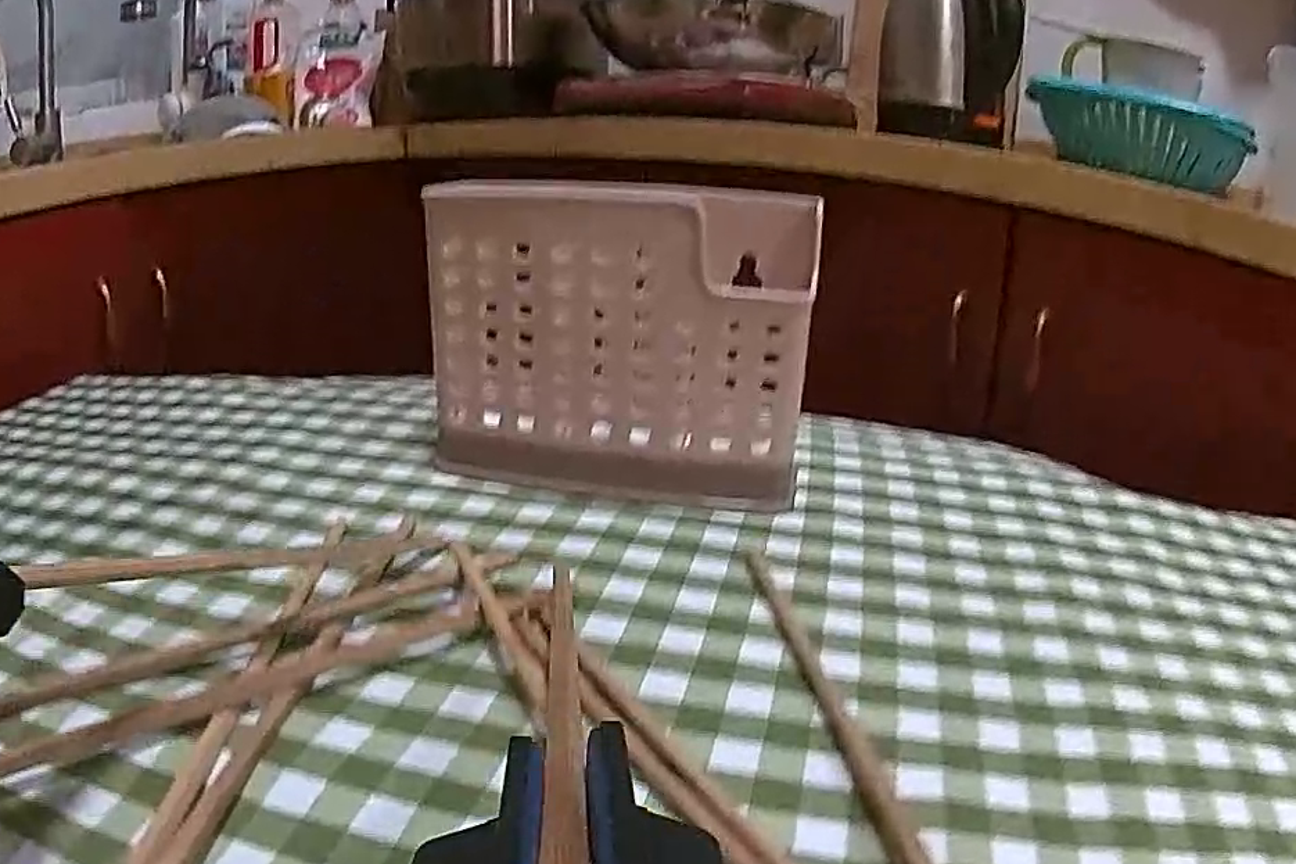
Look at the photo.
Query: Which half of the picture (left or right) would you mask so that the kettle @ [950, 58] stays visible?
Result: left
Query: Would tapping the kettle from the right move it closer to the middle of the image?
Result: yes
